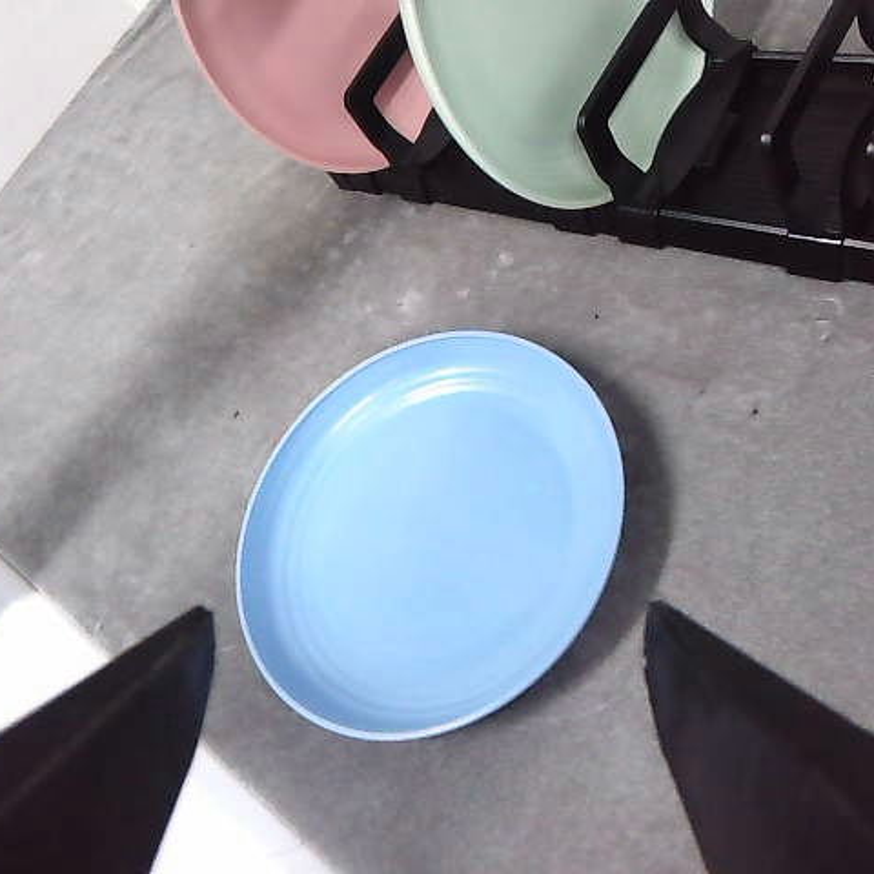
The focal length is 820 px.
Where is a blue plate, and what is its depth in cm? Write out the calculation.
Location: (434, 527)
Opposite edges: (275, 690), (584, 381)
Span in pixels = √((584 − 275)² + (690 − 381)²) = 437 px
True span ≈ 19.4 cm
Depth = focal length × true span ÷ span in pixels = 820 × 19.4 ÷ 437 = 36.4 cm
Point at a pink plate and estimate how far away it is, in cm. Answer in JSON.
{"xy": [284, 59], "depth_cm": 49.4}
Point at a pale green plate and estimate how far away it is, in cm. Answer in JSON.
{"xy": [510, 68], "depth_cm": 38.5}
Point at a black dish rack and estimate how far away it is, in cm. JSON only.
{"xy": [825, 164], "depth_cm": 37.3}
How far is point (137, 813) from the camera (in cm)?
9.7
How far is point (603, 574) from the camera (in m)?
0.324
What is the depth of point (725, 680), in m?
0.095
